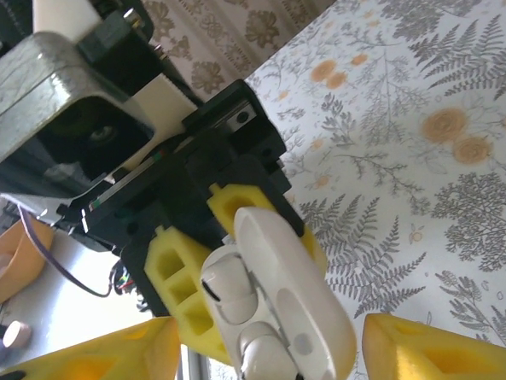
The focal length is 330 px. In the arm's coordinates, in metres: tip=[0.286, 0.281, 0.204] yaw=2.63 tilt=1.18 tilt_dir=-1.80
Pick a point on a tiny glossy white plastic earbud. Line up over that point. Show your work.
Tiny glossy white plastic earbud: at (227, 283)
Spot straight below the gripper: (283, 337)
Offset right in the picture ≈ -0.014 m
Offset up in the picture ≈ 0.016 m
Picture right, in the arm's axes = (cos(yaw), sin(yaw)) = (cos(2.63), sin(2.63)) = (-0.872, 0.490)
Picture up, in the arm's axes = (-sin(yaw), cos(yaw)) = (-0.490, -0.872)
Move = offset right · picture right + offset up · picture up = -0.014 · (-0.872, 0.490) + 0.016 · (-0.490, -0.872) = (0.004, -0.021) m
Goal = tip + move = (0.286, 0.281) + (0.004, -0.021) = (0.290, 0.260) m
Distance to move = √(0.004² + (-0.021)²) = 0.021 m
Lined up before the move (within 0.02 m)? 0.021 ≥ 0.02, so no
